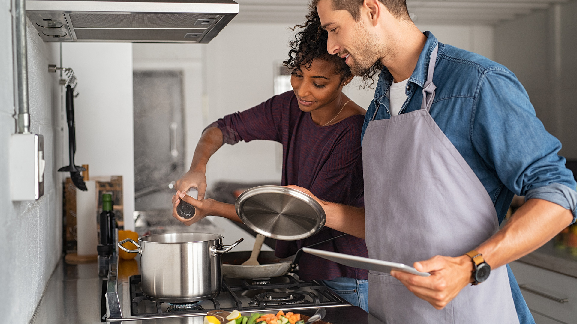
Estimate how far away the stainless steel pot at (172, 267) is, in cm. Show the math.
Opposite edges: (119, 241), (242, 240)
True size across the line of sight ≈ 29.3 cm
Size in pixels = √((242 − 119)² + (241 − 240)²) = 123 px
Focal length ≈ 490 px
Depth = focal length × true size ÷ size in pixels = 490 × 29.3 ÷ 123 = 116.7 cm
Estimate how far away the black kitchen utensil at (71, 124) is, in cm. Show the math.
Opposite edges: (68, 84), (84, 191)
True size across the line of sight ≈ 38.7 cm
Size in pixels = √((84 − 68)² + (191 − 84)²) = 108 px
Depth = focal length × true size ÷ size in pixels = 490 × 38.7 ÷ 108 = 175.6 cm
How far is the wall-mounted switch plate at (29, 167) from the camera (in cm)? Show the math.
Opposite edges: (26, 133), (28, 200)
True size across the line of sight ≈ 12.2 cm
Size in pixels = √((28 − 26)² + (200 − 133)²) = 67 px
Depth = focal length × true size ÷ size in pixels = 490 × 12.2 ÷ 67 = 89.2 cm
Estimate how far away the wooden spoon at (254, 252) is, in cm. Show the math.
Opposite edges: (264, 235), (249, 265)
True size across the line of sight ≈ 10.9 cm
Size in pixels = √((264 − 249)² + (265 − 235)²) = 34 px
Depth = focal length × true size ÷ size in pixels = 490 × 10.9 ÷ 34 = 157.1 cm
